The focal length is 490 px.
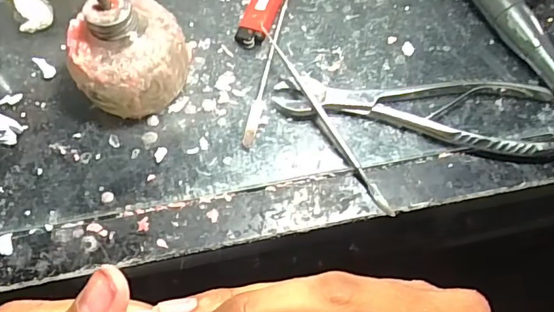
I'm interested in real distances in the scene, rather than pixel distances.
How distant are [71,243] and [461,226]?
0.32m

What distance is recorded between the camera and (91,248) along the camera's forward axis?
30.8 cm

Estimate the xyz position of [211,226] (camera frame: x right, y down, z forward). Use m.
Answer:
(-0.042, 0.045, 0.316)

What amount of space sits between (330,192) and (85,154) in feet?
0.55

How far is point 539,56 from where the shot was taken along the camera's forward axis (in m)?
0.35

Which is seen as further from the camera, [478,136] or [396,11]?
[396,11]

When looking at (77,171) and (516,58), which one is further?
(516,58)

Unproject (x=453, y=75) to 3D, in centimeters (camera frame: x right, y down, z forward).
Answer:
(13.0, -5.9, 36.3)

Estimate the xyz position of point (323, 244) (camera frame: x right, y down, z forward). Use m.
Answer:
(0.040, 0.077, 0.424)

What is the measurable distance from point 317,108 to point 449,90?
9.9 cm

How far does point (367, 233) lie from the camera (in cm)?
42.6

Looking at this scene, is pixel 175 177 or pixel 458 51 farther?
pixel 458 51

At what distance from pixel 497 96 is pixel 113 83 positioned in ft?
0.88

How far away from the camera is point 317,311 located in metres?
0.16

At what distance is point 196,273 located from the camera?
0.41 m

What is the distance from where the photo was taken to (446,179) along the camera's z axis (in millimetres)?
333

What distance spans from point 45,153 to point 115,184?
54 millimetres

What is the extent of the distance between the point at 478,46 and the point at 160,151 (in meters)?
0.25

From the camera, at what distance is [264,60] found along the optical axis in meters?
0.37

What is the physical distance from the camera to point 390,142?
0.34 meters

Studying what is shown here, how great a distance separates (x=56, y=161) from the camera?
0.33 metres
